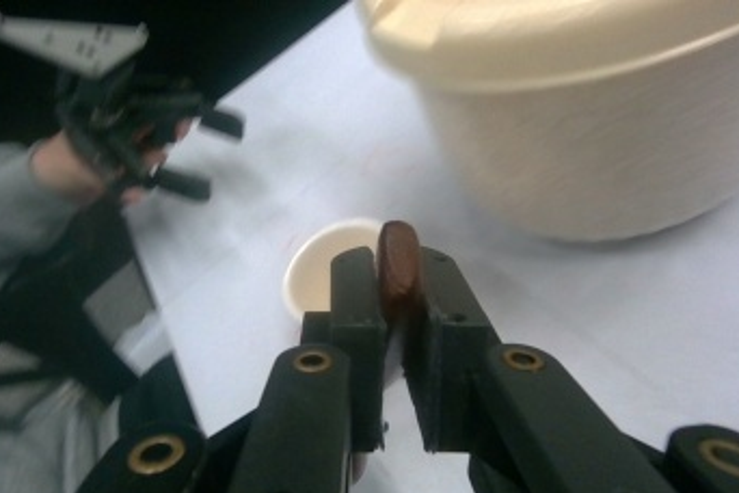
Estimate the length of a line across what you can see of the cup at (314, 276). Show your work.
Physical size ≈ 6.1 cm
Opposite edges: (287, 311), (362, 218)
Apparent size = √((362 - 287)² + (311 - 218)²) = 119 px
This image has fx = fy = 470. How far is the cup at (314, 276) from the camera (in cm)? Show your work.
Depth = focal length · physical size / apparent size = 470 · 6.1 / 119 = 24.1 cm
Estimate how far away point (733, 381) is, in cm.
19.6
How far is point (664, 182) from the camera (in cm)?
19.8
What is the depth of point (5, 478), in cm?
35.7
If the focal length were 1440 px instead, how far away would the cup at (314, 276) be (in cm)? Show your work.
Depth = focal length · physical size / apparent size = 1440 · 6.1 / 119 = 73.8 cm
